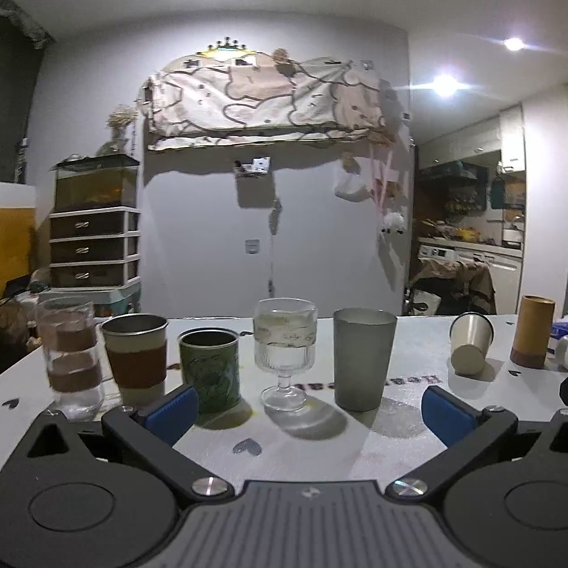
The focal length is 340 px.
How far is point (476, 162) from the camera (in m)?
2.562
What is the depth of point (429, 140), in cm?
298.3
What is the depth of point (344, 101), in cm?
116.2
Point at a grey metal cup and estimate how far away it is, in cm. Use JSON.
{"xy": [362, 333], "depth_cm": 35.9}
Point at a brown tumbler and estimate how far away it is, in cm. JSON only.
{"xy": [536, 310], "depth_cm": 48.1}
